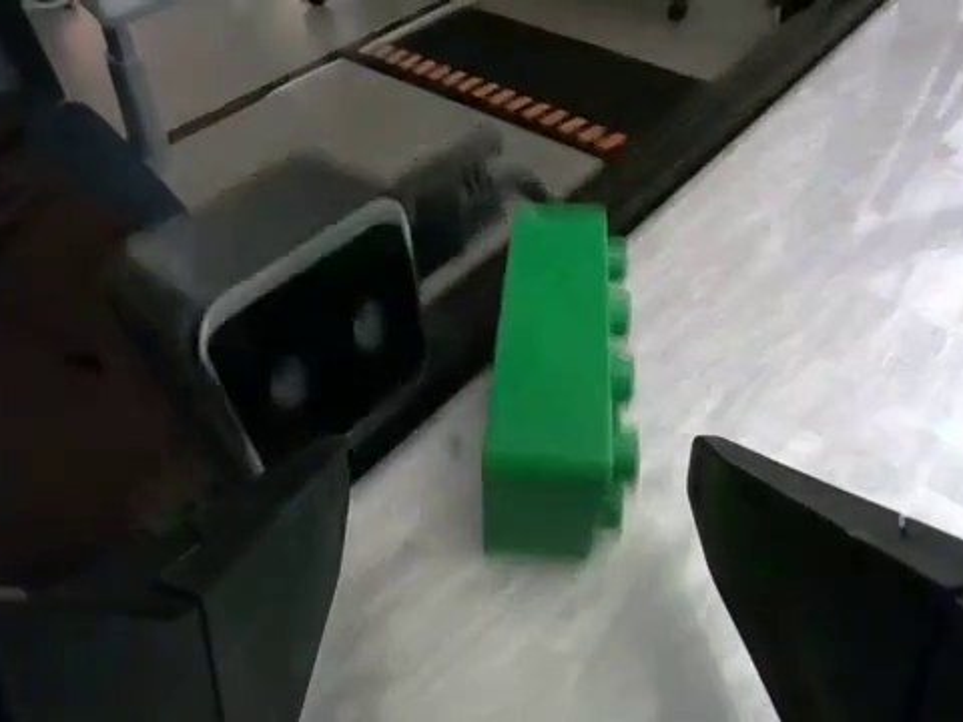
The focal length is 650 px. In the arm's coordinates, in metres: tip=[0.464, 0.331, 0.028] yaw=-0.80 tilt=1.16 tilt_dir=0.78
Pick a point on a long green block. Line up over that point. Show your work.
Long green block: pixel (550, 382)
Where the gripper would land: (512, 474)
Error right in the picture ≈ 0.007 m
Error up in the picture ≈ 0.011 m
Picture right, in the arm's axes = (cos(yaw), sin(yaw)) = (cos(-0.80), sin(-0.80)) = (0.697, -0.717)
Picture up, in the arm's axes = (-sin(yaw), cos(yaw)) = (0.717, 0.697)
Move = error right × picture right + error up × picture up = 0.007 × (0.697, -0.717) + 0.011 × (0.717, 0.697) = (0.013, 0.003) m
Goal = tip + move = (0.464, 0.331) + (0.013, 0.003) = (0.477, 0.334) m
Length of the move = √(0.013² + 0.003²) = 0.013 m
Lined up before the move (within 0.02 m)? 0.013 < 0.02, so yes
